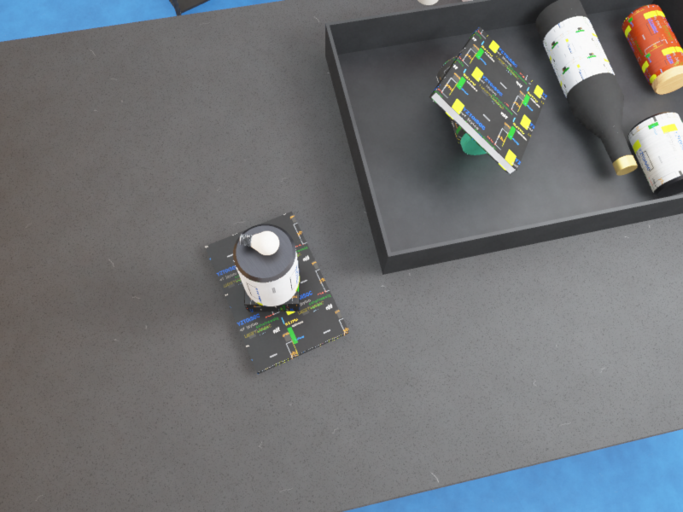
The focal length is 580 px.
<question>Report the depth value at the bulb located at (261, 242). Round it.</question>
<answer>around 66 cm</answer>
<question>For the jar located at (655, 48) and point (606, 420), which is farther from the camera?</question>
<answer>the jar located at (655, 48)</answer>
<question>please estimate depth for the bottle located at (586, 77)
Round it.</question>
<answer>around 90 cm</answer>
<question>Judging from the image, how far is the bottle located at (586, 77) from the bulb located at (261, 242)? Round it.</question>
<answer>around 58 cm</answer>
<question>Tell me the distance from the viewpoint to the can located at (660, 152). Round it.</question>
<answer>around 86 cm</answer>
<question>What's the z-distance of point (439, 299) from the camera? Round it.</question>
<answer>around 84 cm</answer>
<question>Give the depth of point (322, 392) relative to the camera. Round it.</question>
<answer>around 79 cm</answer>
